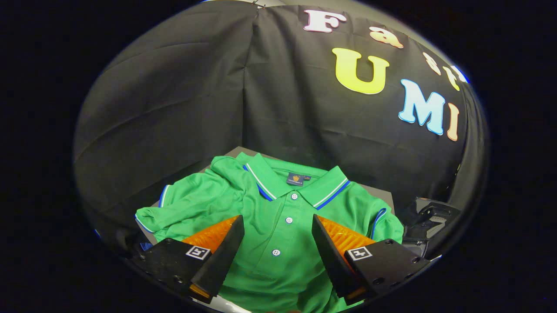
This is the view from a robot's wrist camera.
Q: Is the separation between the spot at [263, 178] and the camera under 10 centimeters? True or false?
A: false
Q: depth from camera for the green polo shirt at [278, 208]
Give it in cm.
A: 20.0 centimeters
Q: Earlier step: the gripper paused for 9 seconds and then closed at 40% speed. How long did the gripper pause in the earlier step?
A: 9 seconds
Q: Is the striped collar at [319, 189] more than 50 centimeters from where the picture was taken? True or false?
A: false
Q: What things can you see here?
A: A green polo shirt, colourful letters, a black cloth and two gripper fingers.
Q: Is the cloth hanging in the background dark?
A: Yes, the background cloth is black.
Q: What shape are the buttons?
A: The buttons are round.
